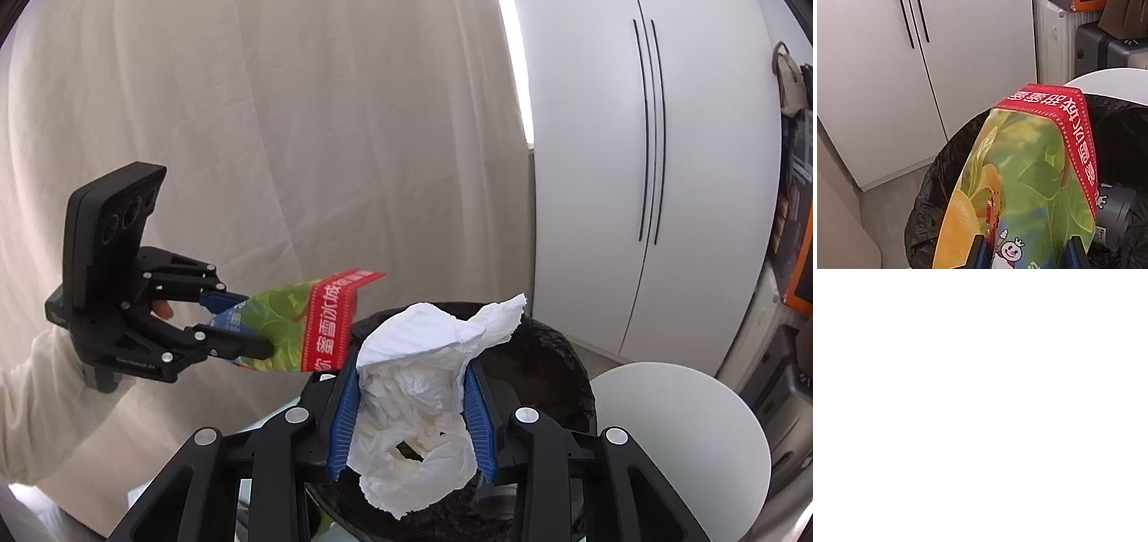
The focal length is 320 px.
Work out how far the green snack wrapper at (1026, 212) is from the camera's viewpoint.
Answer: Close to 0.116 m.
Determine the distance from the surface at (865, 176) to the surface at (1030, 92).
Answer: I'd say 1.435 m.
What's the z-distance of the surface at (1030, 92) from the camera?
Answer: Roughly 0.164 m.
